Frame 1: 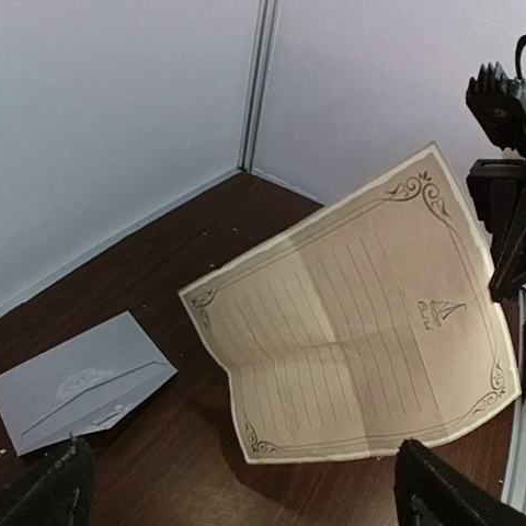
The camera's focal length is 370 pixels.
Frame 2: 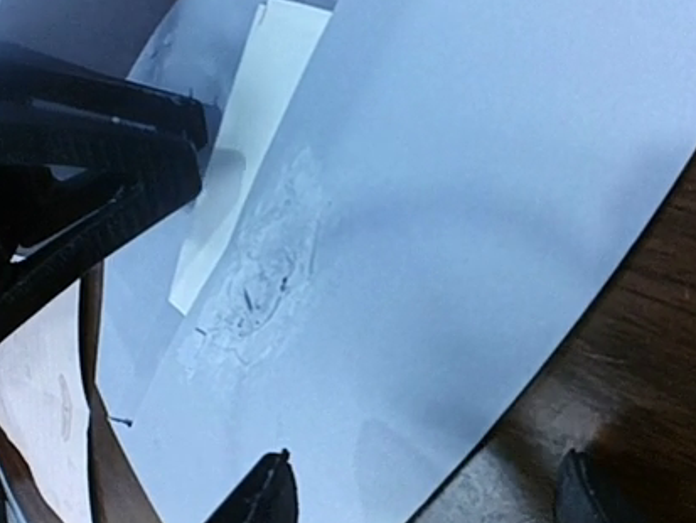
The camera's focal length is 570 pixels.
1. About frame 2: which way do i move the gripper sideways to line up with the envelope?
right
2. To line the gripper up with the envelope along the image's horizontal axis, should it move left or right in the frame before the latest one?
left
